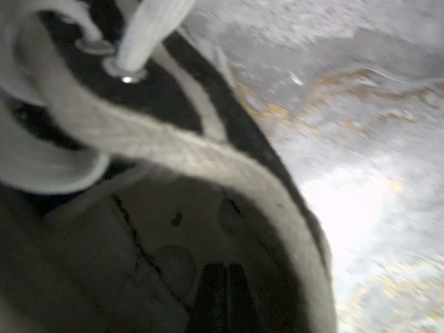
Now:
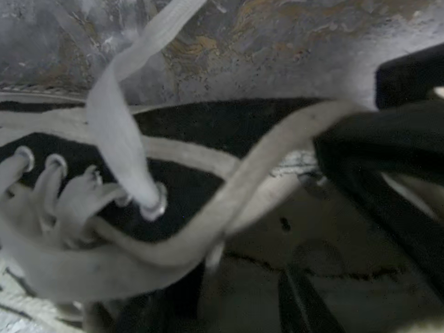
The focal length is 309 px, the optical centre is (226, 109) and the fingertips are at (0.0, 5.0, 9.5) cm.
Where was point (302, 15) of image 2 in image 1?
[371, 98]
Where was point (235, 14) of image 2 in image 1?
[309, 88]
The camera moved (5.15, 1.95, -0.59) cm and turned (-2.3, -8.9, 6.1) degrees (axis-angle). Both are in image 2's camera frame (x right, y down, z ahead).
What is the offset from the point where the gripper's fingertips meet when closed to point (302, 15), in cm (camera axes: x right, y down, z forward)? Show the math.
In image 1: (371, 98)
Lens distortion: small
Corrected for the turn = (371, 98) rotated by (2.3, 8.9, -6.1) degrees = (432, 64)
Shift in x = 432 - 302 = 130 px
Pixels from centre = 432 - 226 = 206 px
Depth = (focal length · move right - pixels from centre · move ahead) / shift = (309 · 5.15 - 206 · (-0.59)) / 130 = (1591.35 - (-121.54)) / 130 = 1712.89 / 130 = 13.2 cm
Right of the camera ≈ 3.3 cm
Down from the camera ≈ -3.7 cm
From the fingertips = (right, down, depth) - fingertips = (3.3, -3.7, 13.2) - (0.0, 5.0, 9.5) = (3.3, -8.7, 3.7) cm
Would the fingertips close on that exact spot? no
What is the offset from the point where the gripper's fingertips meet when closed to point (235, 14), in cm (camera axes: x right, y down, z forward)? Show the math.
In image 1: (309, 88)
Lens distortion: small
Corrected for the turn = (309, 88) rotated by (2.3, 8.9, -6.1) degrees = (360, 62)
Shift in x = 360 - 235 = 125 px
Pixels from centre = 360 - 226 = 134 px
Depth = (focal length · move right - pixels from centre · move ahead) / shift = (309 · 5.15 - 134 · (-0.59)) / 125 = (1591.35 - (-79.06)) / 125 = 1670.41 / 125 = 13.4 cm
Right of the camera ≈ 0.4 cm
Down from the camera ≈ -3.8 cm
From the fingertips = (right, down, depth) - fingertips = (0.4, -3.8, 13.4) - (0.0, 5.0, 9.5) = (0.4, -8.8, 3.9) cm
Would the fingertips close on that exact spot? no
